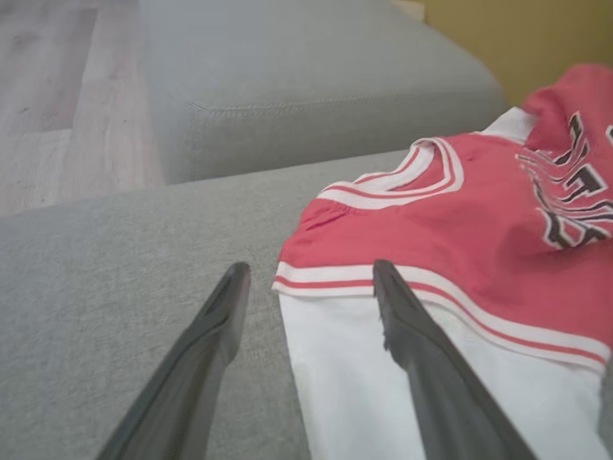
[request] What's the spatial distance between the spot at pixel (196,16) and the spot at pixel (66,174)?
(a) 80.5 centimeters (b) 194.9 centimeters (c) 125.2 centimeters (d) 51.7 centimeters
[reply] (d)
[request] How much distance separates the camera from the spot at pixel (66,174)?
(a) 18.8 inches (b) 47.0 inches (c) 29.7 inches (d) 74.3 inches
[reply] (c)
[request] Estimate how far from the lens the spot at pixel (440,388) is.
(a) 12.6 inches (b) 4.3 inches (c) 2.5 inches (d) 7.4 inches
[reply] (c)
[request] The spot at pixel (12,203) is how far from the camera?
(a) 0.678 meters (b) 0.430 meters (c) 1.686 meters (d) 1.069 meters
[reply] (a)
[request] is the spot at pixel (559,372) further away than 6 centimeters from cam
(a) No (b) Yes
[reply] (b)
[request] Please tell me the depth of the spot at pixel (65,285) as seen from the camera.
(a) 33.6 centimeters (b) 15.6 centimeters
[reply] (b)
